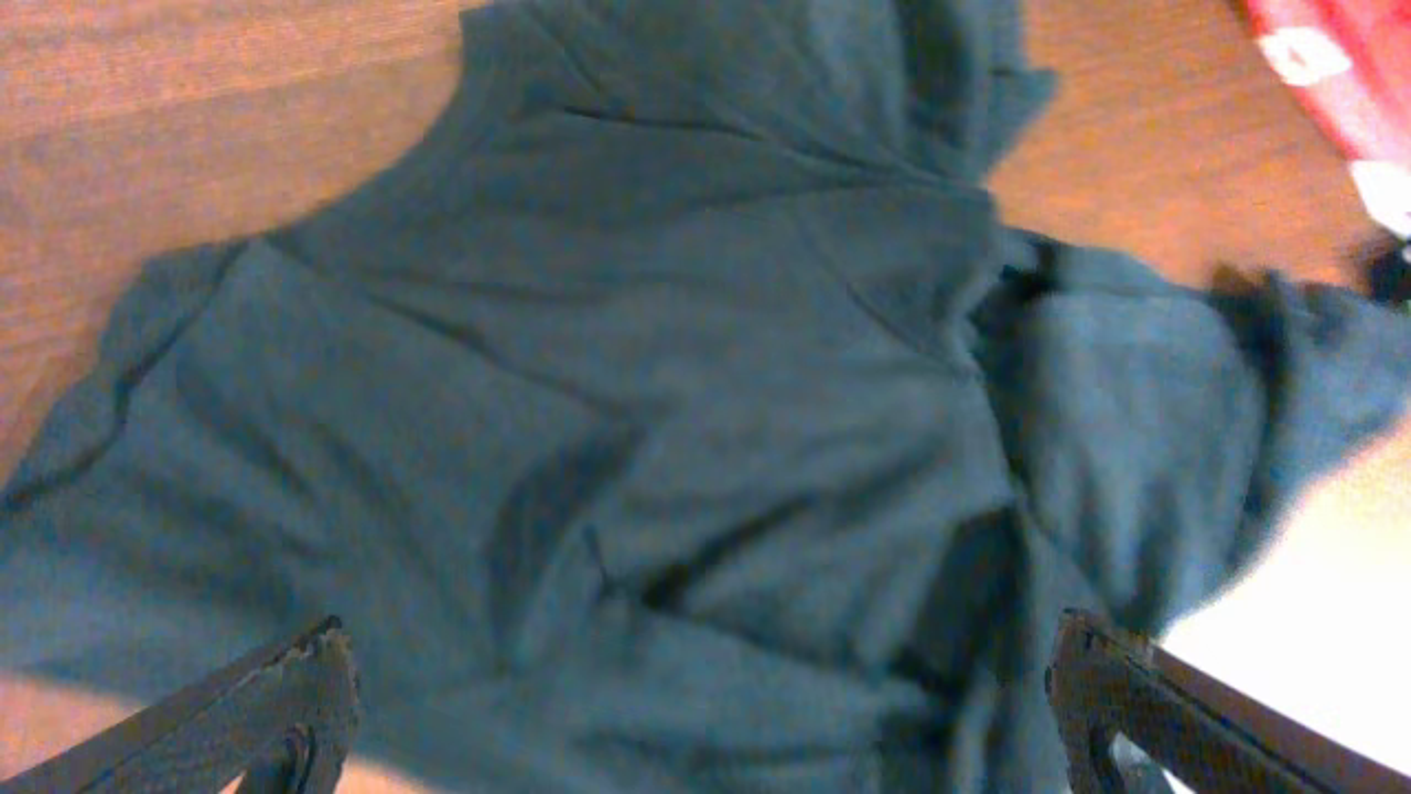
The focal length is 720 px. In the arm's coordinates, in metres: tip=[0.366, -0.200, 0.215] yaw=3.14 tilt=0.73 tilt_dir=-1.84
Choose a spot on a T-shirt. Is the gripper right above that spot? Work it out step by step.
T-shirt: at (697, 433)
Spot straight below the gripper: (583, 597)
Error right in the image ≈ 0.048 m
Error up in the image ≈ 0.073 m
Image right, in the arm's axes = (cos(yaw), sin(yaw)) = (cos(3.14), sin(3.14)) = (-1.000, 0.002)
Image up, in the arm's axes = (-sin(yaw), cos(yaw)) = (-0.002, -1.000)
Move = error right × image right + error up × image up = 0.048 × (-1.000, 0.002) + 0.073 × (-0.002, -1.000) = (-0.048, -0.073) m
New position = tip + move = (0.366, -0.200) + (-0.048, -0.073) = (0.318, -0.273) m
Length of the move = √((-0.048)² + (-0.073)²) = 0.087 m
Lined up (within 0.02 m)? 0.087 ≥ 0.02, so no
